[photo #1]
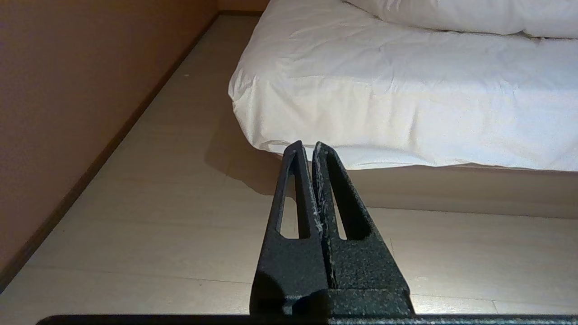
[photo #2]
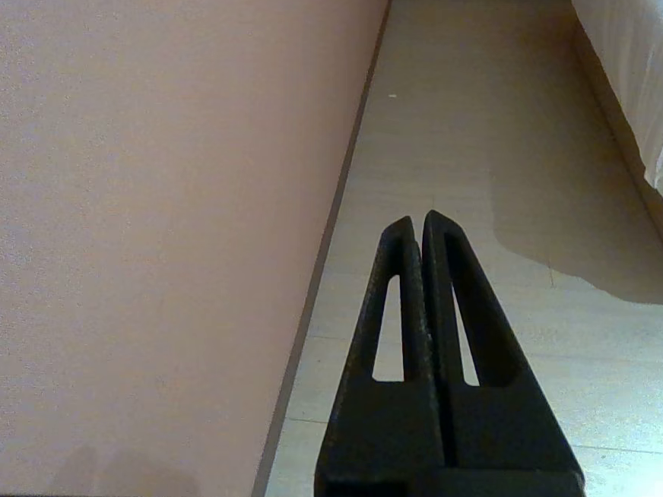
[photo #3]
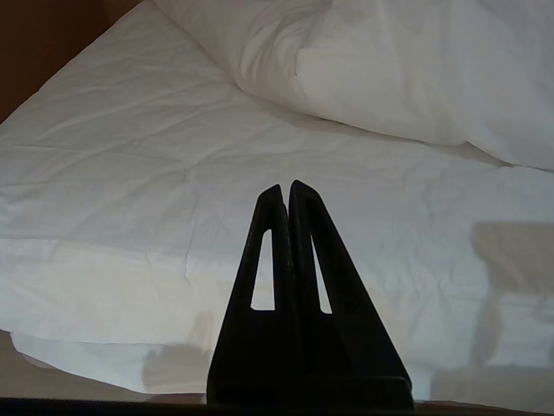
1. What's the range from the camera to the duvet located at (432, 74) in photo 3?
Approx. 49.8 cm
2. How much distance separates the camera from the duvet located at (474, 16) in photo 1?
Approx. 80.2 cm
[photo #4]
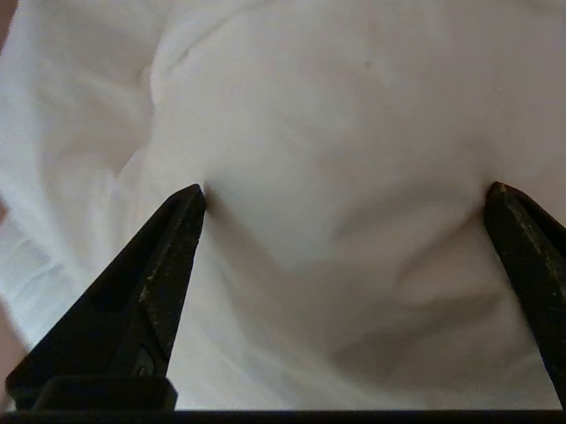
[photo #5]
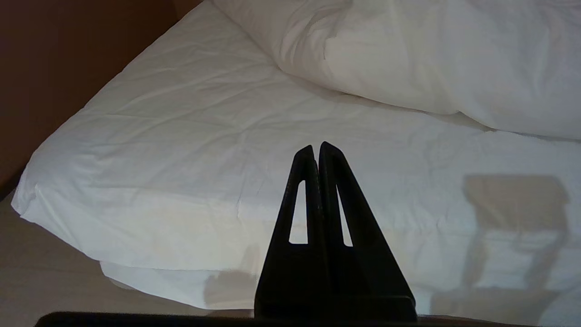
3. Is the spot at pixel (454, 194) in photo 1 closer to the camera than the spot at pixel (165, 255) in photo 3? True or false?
False
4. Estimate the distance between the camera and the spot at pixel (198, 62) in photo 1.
Approx. 194.7 cm
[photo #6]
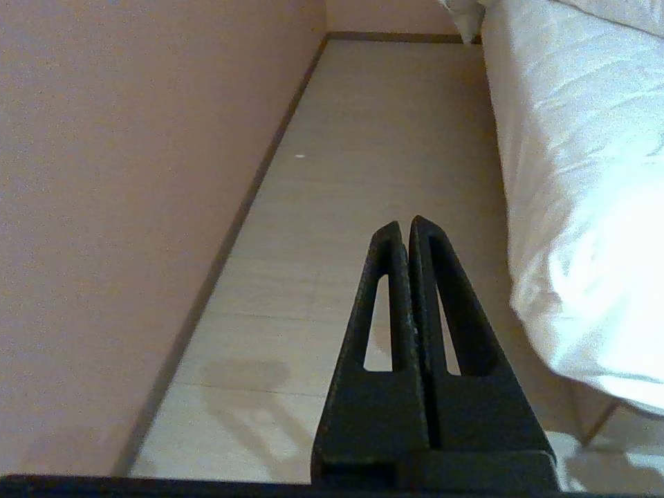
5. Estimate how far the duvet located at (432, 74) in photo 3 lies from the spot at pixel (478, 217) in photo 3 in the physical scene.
Approx. 18.9 cm
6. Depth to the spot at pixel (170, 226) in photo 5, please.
Approx. 48.9 cm
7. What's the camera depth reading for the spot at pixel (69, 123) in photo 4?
Approx. 30.4 cm
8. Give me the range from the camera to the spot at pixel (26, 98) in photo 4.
Approx. 31.4 cm
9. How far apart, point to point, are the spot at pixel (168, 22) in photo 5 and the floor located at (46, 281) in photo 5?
Approx. 197.0 cm
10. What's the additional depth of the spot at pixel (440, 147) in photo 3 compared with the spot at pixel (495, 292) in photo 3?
Approx. 13.2 cm
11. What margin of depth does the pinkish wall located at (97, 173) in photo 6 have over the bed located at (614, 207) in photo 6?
Approx. 24.7 cm
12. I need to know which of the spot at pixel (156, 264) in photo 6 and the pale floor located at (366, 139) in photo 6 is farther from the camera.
The pale floor located at (366, 139) in photo 6
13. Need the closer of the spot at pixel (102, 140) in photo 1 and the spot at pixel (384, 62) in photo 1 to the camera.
The spot at pixel (384, 62) in photo 1
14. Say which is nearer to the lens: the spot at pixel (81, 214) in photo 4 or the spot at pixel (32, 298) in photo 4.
The spot at pixel (81, 214) in photo 4
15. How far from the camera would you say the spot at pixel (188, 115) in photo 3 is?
Approx. 61.4 cm
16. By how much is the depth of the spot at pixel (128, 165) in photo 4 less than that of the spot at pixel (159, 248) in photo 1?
68.7 cm
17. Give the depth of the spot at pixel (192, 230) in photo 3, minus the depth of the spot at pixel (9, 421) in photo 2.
12.0 cm
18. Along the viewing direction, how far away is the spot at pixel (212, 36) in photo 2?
Approx. 58.0 cm
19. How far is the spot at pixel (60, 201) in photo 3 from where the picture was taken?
Approx. 47.3 cm
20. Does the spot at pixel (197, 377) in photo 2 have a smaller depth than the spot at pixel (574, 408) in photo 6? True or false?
True
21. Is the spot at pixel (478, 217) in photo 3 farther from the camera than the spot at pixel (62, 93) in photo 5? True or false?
False
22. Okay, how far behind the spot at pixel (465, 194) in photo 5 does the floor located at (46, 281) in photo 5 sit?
Approx. 47.8 cm
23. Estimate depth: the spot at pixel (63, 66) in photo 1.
Approx. 105.6 cm
